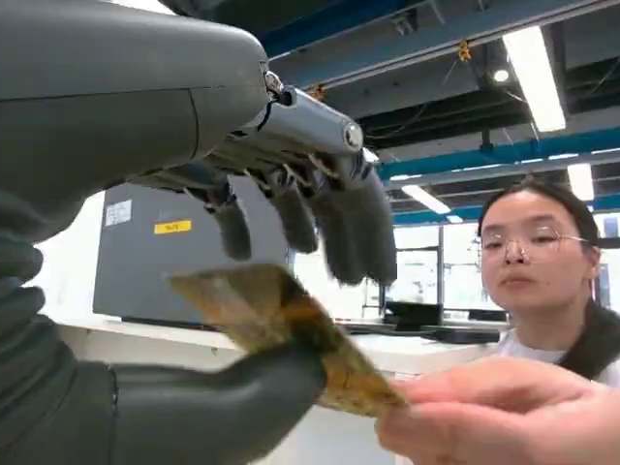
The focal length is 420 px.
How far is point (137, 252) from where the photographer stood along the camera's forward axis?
562 millimetres

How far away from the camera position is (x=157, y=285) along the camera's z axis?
52.9cm

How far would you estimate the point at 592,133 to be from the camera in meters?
3.009

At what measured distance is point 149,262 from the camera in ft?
1.782

